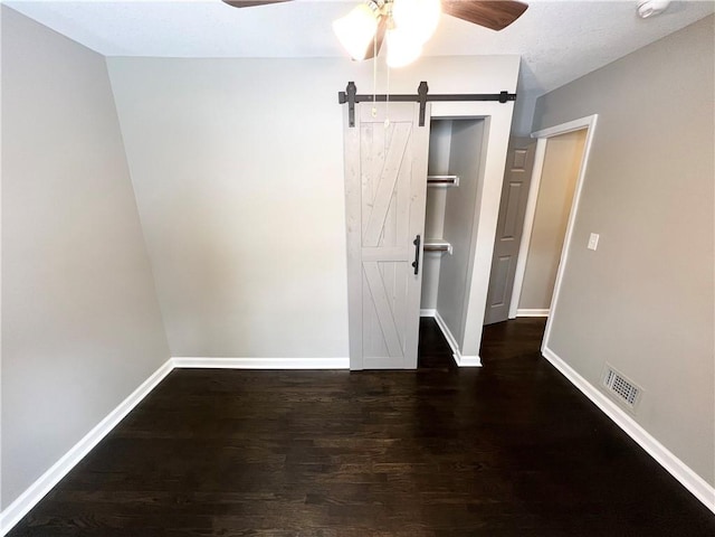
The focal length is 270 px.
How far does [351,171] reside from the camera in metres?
2.02

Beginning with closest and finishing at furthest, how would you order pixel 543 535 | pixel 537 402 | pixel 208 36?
pixel 543 535, pixel 208 36, pixel 537 402

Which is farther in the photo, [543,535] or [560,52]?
[560,52]

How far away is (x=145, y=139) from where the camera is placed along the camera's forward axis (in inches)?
78.4

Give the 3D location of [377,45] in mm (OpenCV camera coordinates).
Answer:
(90, -1022, 1255)

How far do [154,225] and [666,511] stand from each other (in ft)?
12.1

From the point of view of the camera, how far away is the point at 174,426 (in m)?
1.96

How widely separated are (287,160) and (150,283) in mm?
1533

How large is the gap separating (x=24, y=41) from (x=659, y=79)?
11.6ft

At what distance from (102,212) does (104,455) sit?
1583mm

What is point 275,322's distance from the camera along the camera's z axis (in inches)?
95.5

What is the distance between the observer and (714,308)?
4.67ft

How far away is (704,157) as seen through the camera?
57.3 inches

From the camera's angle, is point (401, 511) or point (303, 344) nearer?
point (401, 511)

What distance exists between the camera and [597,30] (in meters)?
1.57

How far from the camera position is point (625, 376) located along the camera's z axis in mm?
1888

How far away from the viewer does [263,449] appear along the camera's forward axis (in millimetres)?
1782

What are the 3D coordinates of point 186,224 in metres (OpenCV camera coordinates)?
(-1.36, -0.35, 2.18)

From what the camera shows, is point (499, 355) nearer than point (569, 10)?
No

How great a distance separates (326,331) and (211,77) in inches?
82.8

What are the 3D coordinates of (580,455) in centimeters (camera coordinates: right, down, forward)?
(140, 118, 172)

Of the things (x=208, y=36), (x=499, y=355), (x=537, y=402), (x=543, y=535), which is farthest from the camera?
(x=499, y=355)

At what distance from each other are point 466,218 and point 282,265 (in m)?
1.66
